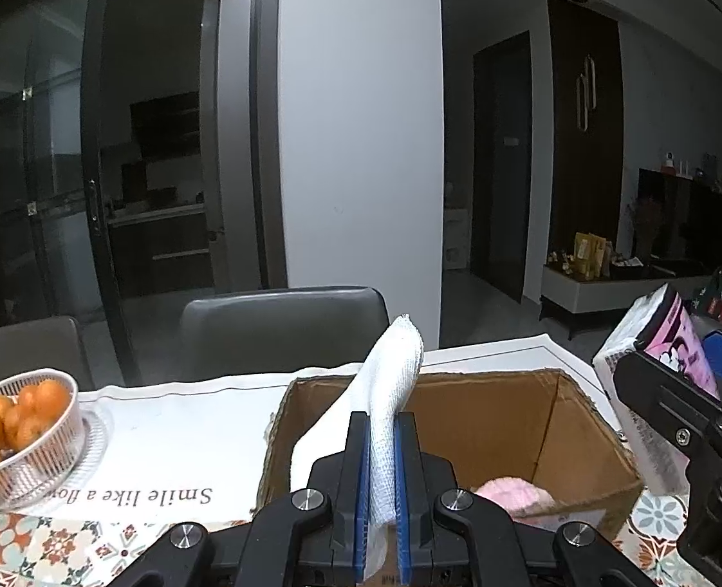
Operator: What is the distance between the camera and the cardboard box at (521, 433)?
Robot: 0.32 m
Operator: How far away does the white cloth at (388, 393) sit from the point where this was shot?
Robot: 0.13 m
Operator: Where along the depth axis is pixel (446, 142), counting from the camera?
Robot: 3.49 m
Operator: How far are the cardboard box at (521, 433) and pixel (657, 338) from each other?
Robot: 0.25 m
